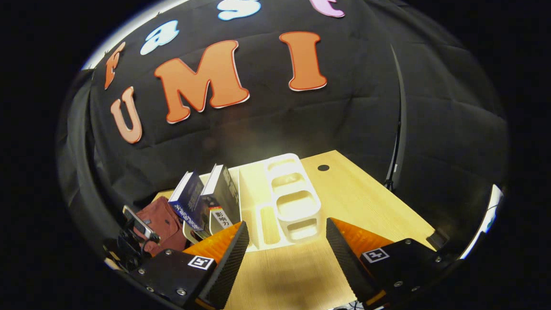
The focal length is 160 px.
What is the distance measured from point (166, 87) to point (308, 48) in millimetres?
579

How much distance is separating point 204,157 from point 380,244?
0.70 metres

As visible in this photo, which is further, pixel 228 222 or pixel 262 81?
pixel 262 81

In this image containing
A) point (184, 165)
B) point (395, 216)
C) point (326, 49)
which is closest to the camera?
point (395, 216)

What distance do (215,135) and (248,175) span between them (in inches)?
10.19

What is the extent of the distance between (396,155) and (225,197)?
0.92 m

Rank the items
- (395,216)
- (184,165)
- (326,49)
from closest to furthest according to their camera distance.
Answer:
(395,216) < (326,49) < (184,165)

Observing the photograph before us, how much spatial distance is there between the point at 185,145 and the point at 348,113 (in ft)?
2.51

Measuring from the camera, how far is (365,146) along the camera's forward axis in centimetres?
74.6

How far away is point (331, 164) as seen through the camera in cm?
66.8

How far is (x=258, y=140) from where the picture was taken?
64.8 centimetres

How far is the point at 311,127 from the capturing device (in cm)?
66.1

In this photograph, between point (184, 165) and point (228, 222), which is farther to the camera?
point (184, 165)

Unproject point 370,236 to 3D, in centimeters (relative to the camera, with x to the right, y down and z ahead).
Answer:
(7.5, 7.3, 8.8)

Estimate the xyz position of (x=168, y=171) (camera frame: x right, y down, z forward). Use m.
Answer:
(-0.551, 0.097, 0.650)

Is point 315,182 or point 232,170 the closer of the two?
point 232,170

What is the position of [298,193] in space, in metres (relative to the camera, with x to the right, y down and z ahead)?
(0.054, 0.105, 0.356)

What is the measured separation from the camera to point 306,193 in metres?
0.35

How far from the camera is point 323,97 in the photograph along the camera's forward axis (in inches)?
23.19

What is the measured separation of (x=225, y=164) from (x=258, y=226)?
0.38 meters

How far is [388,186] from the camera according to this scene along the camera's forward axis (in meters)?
0.80

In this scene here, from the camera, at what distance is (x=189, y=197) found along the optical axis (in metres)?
0.31

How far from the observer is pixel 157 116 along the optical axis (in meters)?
0.49
